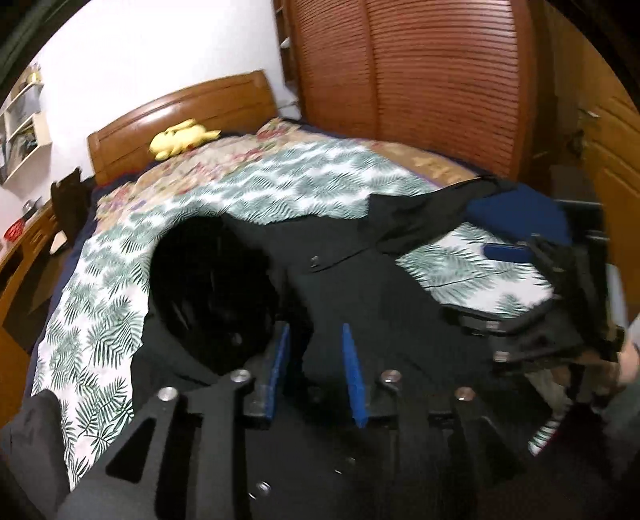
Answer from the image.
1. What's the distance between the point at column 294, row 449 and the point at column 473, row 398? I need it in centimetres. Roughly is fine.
roughly 21 centimetres
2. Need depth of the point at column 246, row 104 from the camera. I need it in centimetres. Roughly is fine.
About 150 centimetres.
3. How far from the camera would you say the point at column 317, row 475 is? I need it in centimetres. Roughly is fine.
The point at column 317, row 475 sits about 17 centimetres away.
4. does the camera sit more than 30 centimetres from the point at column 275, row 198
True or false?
true
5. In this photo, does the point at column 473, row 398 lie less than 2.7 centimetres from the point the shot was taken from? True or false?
false
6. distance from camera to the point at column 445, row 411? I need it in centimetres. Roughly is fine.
I'd estimate 6 centimetres.
